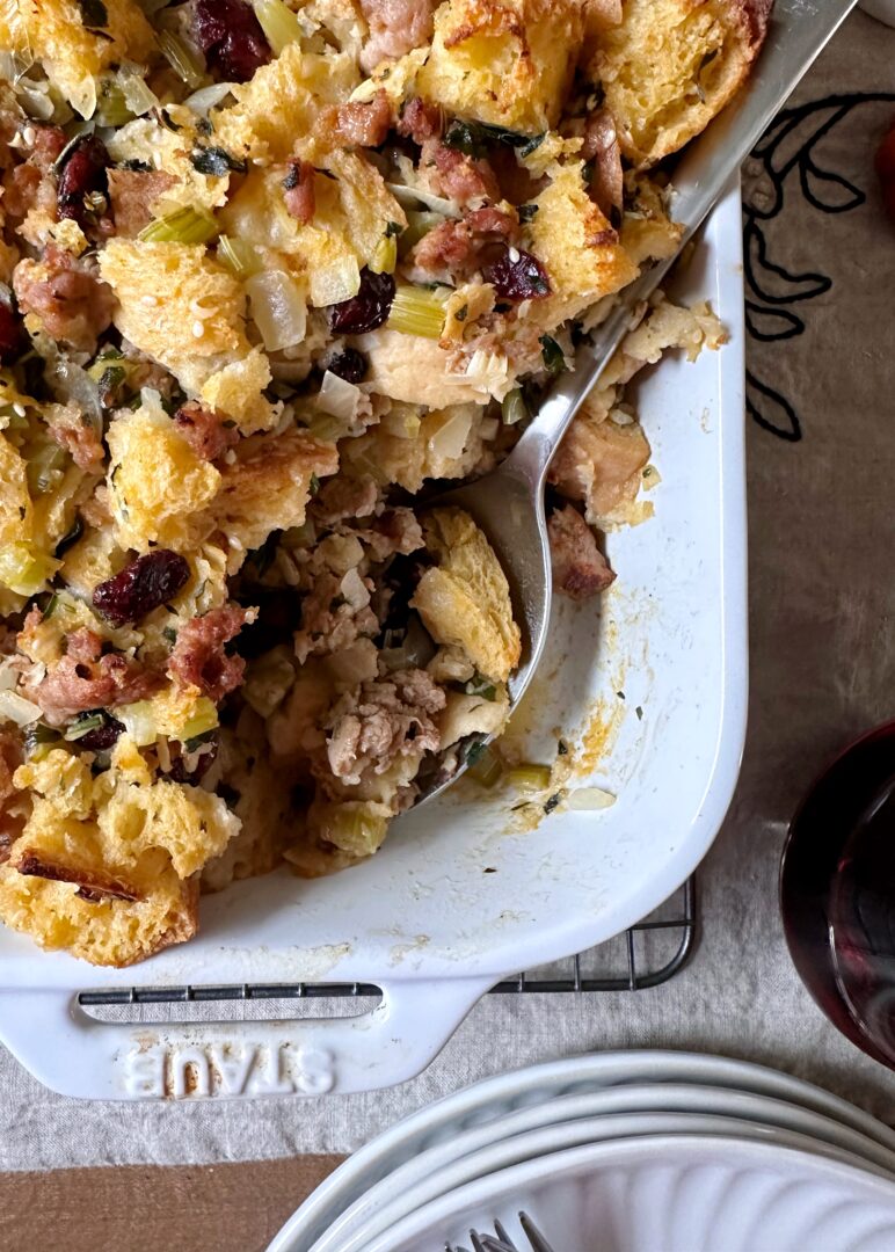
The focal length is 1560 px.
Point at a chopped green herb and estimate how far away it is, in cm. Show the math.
Position in the image: (485, 137)
Edge pixels: (444, 135), (540, 143)
Size in the image = sqrt((540 - 444)^2 + (143 - 135)^2) = 96 px
Physical size ≈ 2.1 cm
Distance from the camera = focal length * physical size / size in the image = 1560 * 2.1 / 96 = 34.1 cm
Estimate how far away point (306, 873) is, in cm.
36.9
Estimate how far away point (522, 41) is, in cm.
32.0
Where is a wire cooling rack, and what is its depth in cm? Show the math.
Position in the image: (575, 973)
Edge pixels: (84, 1003), (695, 943)
Size in the image = sqrt((695 - 84)^2 + (1003 - 943)^2) = 614 px
Physical size ≈ 16.9 cm
Distance from the camera = focal length * physical size / size in the image = 1560 * 16.9 / 614 = 42.9 cm
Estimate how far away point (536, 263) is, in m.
0.33
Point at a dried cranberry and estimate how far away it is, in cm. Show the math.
Position in the image: (140, 586)
Edge pixels: (97, 611), (184, 560)
Size in the image = sqrt((184 - 97)^2 + (611 - 560)^2) = 101 px
Physical size ≈ 2.1 cm
Distance from the camera = focal length * physical size / size in the image = 1560 * 2.1 / 101 = 32.4 cm
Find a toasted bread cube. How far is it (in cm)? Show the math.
Position in the image: (329, 224)
Edge pixels: (220, 217), (404, 227)
Size in the image = sqrt((404 - 220)^2 + (227 - 217)^2) = 184 px
Physical size ≈ 3.8 cm
Distance from the camera = focal length * physical size / size in the image = 1560 * 3.8 / 184 = 32.2 cm
